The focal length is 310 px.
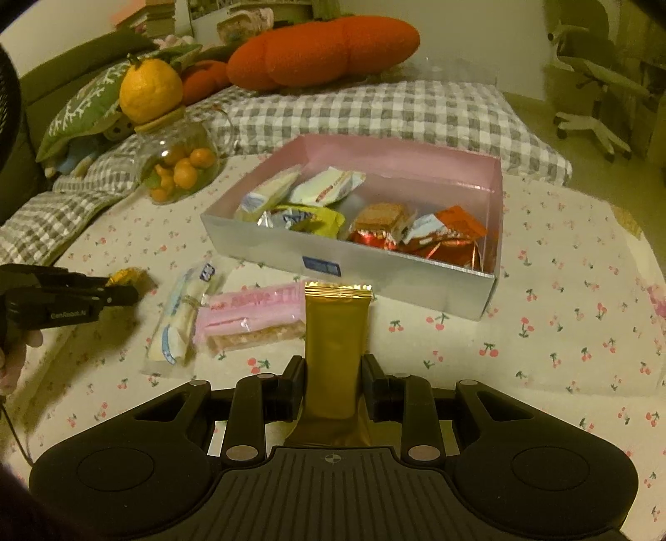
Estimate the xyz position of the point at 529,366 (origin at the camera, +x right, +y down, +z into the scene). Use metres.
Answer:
(0.134, 0.054, 0.177)

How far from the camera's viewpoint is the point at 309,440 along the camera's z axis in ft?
0.357

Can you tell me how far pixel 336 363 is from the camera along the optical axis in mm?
118

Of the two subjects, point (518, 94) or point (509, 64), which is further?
point (518, 94)

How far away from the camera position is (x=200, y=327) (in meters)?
0.209

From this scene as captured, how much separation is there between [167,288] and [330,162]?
256 mm

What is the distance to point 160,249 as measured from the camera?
1.068 ft

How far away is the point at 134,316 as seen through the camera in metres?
0.257

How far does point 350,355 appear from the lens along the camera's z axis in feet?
0.388

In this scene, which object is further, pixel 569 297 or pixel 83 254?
pixel 83 254

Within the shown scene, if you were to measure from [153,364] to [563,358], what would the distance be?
12.42 inches

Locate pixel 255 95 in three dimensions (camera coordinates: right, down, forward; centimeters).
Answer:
(-14.6, -35.8, 48.8)

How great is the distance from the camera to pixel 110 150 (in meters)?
0.507

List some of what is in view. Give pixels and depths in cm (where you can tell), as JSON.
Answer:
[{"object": "pink box", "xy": [416, 266], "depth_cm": 19.6}, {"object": "clear white-and-blue packet", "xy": [179, 325]}, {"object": "pink wafer pack", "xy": [249, 320], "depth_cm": 20.1}, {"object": "office chair", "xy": [587, 123]}, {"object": "gold bar", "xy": [336, 328], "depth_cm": 11.7}]

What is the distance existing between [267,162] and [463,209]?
0.724 feet

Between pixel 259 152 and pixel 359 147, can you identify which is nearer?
pixel 359 147

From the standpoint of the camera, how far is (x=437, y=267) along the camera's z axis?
18.9 cm

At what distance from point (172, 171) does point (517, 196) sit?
0.471 metres
